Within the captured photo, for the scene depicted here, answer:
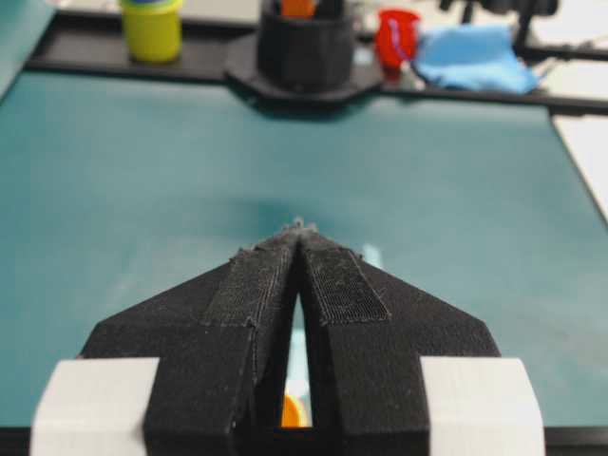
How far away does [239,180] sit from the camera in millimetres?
627

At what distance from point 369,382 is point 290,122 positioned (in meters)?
0.692

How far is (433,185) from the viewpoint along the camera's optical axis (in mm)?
651

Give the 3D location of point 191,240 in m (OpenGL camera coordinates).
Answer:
(-0.092, -0.015, -0.545)

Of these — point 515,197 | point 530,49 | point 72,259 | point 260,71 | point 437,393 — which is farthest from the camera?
point 530,49

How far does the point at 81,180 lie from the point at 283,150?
0.220 meters

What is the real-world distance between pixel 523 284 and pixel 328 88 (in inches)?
14.50

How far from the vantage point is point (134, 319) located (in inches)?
2.93

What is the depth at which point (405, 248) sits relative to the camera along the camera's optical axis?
0.561 metres

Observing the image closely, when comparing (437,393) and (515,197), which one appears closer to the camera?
(437,393)

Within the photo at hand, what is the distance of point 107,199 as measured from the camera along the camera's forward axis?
58.5 cm

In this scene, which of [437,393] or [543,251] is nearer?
[437,393]

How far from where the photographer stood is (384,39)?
0.890 meters

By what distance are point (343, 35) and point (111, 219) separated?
38.9 centimetres

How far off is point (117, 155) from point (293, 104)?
233 mm

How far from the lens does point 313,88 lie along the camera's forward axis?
769 mm

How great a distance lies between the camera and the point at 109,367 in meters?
0.064

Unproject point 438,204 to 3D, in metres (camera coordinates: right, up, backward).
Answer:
(0.150, 0.020, -0.623)

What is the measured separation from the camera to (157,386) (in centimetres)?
6.2

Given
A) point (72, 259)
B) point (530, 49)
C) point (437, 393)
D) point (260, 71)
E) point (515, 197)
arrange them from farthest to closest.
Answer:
point (530, 49)
point (260, 71)
point (515, 197)
point (72, 259)
point (437, 393)

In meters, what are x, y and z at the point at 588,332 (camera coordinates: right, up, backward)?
(0.242, -0.089, -0.492)

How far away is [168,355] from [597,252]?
0.597 meters

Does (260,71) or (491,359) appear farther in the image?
(260,71)
